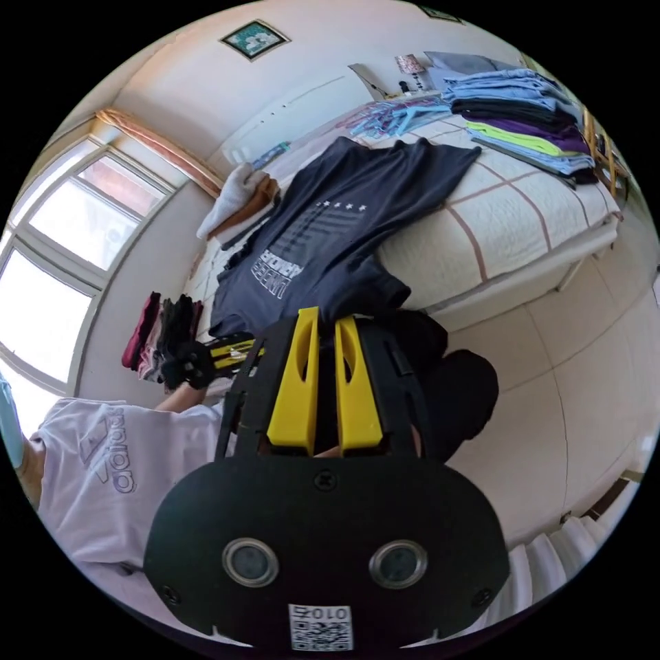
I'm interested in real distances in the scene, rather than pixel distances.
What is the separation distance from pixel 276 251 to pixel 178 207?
1599 millimetres

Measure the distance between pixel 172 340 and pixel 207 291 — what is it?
0.292 metres

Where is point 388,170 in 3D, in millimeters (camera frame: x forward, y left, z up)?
(401, -160, 458)

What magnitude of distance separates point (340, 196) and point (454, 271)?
0.372 m

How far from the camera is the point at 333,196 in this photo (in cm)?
47.3

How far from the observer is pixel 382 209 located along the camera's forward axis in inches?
14.11

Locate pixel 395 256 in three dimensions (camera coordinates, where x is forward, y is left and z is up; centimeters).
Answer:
(32.3, -11.9, 14.4)

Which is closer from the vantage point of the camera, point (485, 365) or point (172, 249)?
point (485, 365)

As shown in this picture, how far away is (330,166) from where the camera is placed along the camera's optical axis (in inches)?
19.94

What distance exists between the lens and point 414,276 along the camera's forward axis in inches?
12.28

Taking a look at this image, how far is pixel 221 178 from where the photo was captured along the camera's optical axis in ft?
4.738

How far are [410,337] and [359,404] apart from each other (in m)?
0.242

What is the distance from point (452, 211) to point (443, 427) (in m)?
0.380

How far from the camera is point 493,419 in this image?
20.63 inches

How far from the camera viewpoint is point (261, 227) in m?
0.640

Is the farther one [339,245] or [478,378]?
[339,245]

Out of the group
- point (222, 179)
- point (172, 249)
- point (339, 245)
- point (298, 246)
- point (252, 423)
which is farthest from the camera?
point (222, 179)

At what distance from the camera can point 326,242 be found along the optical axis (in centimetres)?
40.9

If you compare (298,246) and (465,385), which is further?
(298,246)

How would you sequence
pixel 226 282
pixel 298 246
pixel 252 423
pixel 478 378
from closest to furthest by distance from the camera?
1. pixel 252 423
2. pixel 478 378
3. pixel 298 246
4. pixel 226 282

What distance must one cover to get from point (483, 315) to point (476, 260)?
463mm

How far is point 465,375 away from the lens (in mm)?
247

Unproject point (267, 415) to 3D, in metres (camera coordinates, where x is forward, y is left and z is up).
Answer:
(0.065, 0.023, -0.029)
